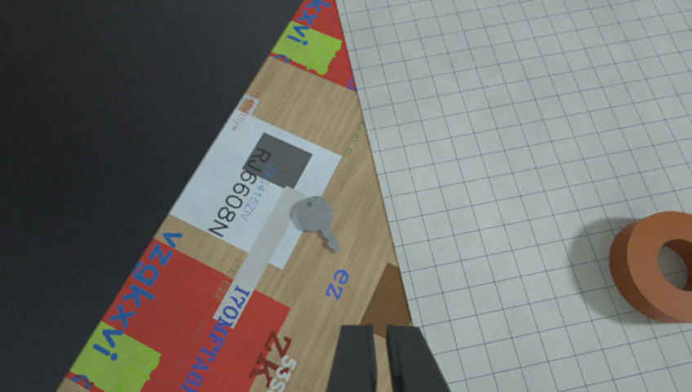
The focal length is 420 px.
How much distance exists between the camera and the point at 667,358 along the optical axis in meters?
0.258

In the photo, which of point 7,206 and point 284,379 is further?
point 7,206

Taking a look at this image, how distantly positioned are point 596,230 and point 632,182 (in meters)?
0.047

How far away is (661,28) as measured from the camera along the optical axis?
1.092ft

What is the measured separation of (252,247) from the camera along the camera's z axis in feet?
0.926

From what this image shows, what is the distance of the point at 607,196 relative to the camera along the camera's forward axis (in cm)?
29.0

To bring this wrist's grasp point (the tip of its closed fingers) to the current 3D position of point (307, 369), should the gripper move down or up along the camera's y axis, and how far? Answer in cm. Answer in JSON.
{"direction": "down", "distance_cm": 7.3}

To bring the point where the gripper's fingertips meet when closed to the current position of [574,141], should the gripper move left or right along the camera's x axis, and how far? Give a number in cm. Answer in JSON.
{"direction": "right", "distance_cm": 15.6}

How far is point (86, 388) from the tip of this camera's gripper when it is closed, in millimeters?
240

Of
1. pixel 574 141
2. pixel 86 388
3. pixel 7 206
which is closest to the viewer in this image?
pixel 86 388

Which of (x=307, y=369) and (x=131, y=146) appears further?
(x=131, y=146)

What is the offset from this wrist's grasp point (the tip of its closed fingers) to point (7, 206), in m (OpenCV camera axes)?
(-0.770, -0.011, 0.848)

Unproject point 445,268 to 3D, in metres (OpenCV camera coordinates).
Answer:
(0.065, 0.047, 0.276)

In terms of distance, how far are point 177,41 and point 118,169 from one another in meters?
0.365

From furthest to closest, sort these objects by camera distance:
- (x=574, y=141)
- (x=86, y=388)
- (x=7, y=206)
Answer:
(x=7, y=206)
(x=574, y=141)
(x=86, y=388)

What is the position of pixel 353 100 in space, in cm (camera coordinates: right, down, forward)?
(0.5, -7.1, 31.6)

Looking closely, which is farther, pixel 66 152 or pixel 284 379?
pixel 66 152

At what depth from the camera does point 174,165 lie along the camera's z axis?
0.980 metres

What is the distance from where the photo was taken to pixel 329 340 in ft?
0.866

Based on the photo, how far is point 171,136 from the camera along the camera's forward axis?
1.003 m

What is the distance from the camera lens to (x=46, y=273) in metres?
0.904

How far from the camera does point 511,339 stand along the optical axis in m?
0.262

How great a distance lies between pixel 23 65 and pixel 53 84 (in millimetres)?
102

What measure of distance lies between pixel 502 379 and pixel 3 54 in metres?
1.355

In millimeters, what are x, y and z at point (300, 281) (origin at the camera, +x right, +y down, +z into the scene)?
(-29, 55, 275)

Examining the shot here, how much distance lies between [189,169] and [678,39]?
2.950 ft
